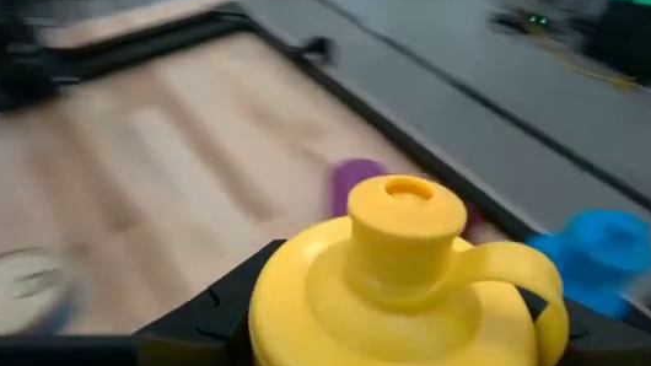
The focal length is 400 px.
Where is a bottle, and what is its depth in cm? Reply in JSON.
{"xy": [392, 327], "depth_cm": 5.5}
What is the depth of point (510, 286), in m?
0.075
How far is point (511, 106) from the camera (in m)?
2.119
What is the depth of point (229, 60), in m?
0.668
